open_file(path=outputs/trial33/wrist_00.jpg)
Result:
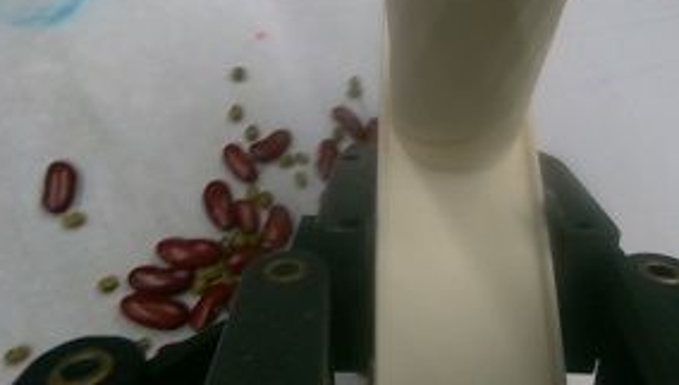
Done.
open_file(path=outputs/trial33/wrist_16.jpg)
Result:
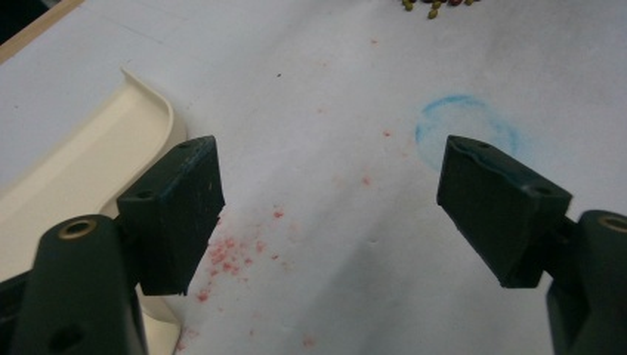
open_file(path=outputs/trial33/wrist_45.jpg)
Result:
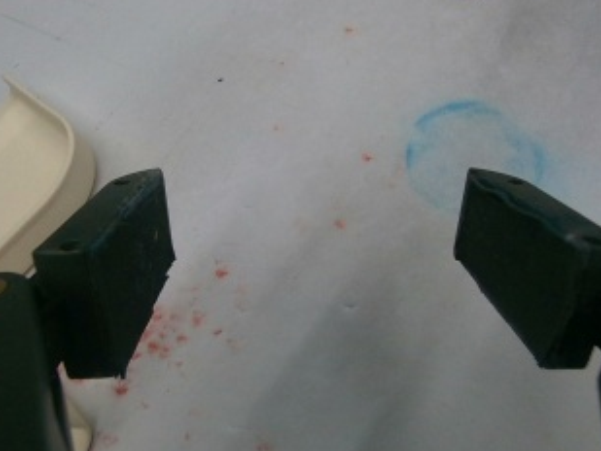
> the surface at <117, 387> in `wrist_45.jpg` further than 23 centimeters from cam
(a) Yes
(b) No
(b) No
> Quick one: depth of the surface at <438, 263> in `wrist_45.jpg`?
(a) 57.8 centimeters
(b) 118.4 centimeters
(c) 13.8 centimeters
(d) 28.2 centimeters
(c) 13.8 centimeters
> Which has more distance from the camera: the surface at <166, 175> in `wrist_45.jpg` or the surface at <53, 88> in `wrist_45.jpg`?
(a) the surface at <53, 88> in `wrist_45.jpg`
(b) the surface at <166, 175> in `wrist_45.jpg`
(a) the surface at <53, 88> in `wrist_45.jpg`
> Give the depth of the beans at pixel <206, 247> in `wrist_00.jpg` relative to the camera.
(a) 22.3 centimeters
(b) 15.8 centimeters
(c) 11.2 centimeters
(b) 15.8 centimeters
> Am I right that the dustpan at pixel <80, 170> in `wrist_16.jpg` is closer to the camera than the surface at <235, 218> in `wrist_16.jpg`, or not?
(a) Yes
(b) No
(b) No
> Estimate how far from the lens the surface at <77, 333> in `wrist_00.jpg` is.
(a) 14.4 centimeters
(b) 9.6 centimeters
(a) 14.4 centimeters
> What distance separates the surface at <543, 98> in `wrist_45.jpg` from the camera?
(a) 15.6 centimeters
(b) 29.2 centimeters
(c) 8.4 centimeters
(a) 15.6 centimeters
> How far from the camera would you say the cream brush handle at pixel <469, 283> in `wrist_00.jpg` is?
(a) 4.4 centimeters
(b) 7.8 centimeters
(b) 7.8 centimeters
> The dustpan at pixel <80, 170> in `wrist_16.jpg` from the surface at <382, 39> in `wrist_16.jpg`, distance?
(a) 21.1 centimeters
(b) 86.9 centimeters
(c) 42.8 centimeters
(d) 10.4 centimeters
(a) 21.1 centimeters
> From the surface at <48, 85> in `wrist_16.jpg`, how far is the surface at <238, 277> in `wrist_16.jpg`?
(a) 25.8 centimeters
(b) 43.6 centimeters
(a) 25.8 centimeters
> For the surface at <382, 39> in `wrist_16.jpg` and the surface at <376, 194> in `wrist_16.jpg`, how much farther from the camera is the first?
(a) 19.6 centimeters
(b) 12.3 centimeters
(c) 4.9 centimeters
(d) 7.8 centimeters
(c) 4.9 centimeters
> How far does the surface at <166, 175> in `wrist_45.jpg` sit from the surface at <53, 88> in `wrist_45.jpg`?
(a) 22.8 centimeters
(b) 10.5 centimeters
(b) 10.5 centimeters
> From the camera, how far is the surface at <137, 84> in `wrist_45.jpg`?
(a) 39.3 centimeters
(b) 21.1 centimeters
(b) 21.1 centimeters
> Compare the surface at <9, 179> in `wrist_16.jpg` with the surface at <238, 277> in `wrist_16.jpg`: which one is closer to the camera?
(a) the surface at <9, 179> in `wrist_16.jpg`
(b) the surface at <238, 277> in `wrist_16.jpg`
(b) the surface at <238, 277> in `wrist_16.jpg`
